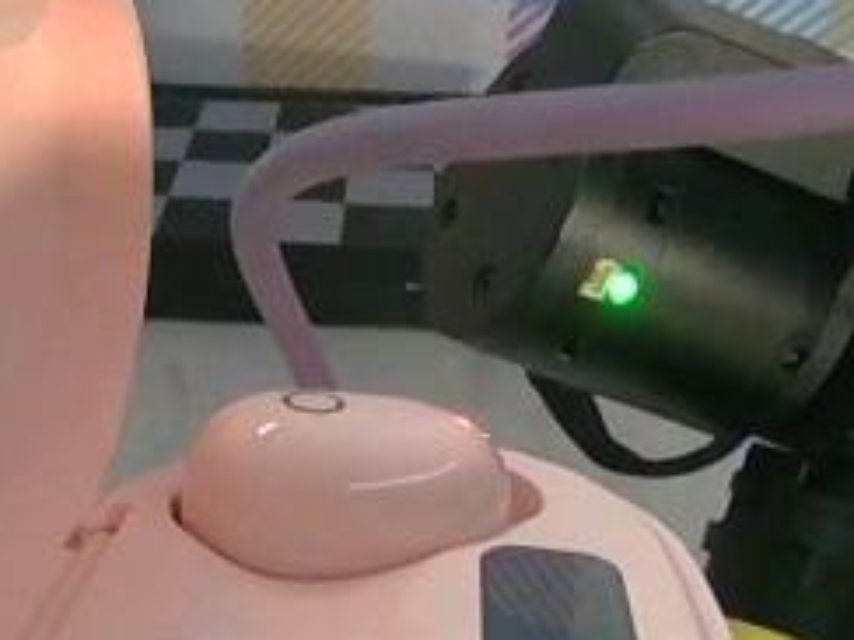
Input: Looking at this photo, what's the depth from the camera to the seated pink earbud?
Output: 3 inches
